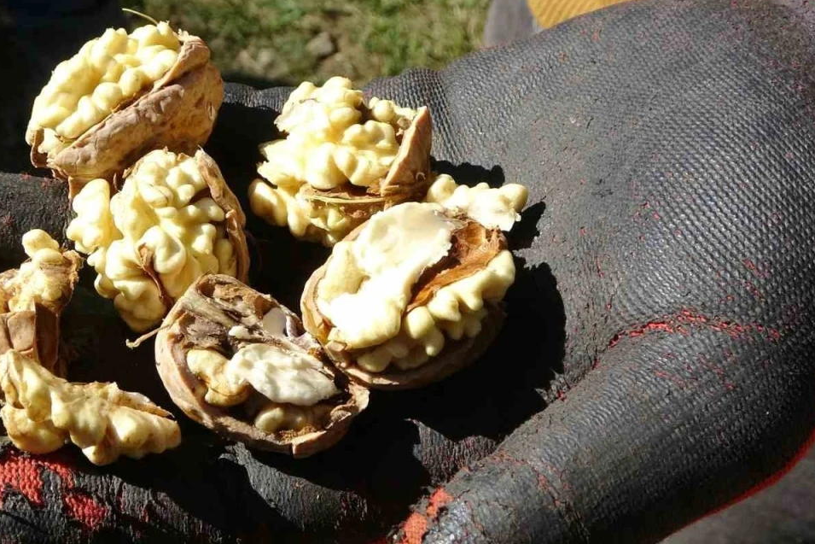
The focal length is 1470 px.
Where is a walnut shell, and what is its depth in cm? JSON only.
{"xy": [212, 331], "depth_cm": 29.5}
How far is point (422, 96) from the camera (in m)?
0.351
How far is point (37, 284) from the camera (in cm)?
30.0
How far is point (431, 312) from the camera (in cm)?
29.1
